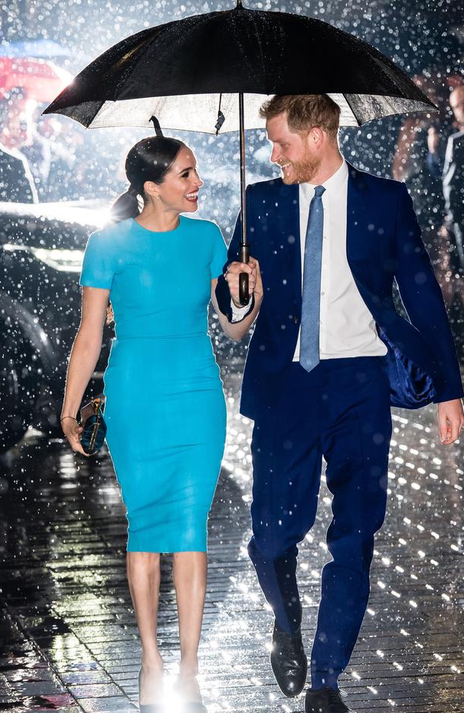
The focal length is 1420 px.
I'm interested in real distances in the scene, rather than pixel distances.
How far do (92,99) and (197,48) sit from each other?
0.36m

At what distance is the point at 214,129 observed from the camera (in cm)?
527

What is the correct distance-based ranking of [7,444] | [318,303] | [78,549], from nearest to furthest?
[318,303]
[78,549]
[7,444]

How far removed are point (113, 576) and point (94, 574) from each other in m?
0.09

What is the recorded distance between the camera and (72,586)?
21.3 feet

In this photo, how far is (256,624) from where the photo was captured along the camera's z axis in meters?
5.79

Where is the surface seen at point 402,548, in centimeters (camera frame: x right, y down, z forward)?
(86, 98, 718)

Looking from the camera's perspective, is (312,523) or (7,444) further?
(7,444)

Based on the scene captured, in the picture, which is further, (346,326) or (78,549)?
(78,549)

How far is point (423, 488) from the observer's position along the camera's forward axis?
897 centimetres

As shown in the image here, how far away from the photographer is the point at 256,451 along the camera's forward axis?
4.82 m

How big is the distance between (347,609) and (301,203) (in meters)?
1.34

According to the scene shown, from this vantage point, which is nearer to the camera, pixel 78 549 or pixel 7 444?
pixel 78 549

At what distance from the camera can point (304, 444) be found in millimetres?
4683

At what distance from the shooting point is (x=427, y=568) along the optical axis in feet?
22.1

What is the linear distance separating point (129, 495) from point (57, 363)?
512 centimetres

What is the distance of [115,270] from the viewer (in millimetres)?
4731

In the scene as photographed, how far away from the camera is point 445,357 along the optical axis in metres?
4.69

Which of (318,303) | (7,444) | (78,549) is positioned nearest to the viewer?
(318,303)

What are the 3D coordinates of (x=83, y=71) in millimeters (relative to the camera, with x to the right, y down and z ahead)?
(-496, -949, 4713)

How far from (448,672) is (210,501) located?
1070mm

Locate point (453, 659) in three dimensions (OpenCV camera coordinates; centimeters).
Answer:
(81, 111, 519)

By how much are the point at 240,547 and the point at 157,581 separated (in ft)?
8.60
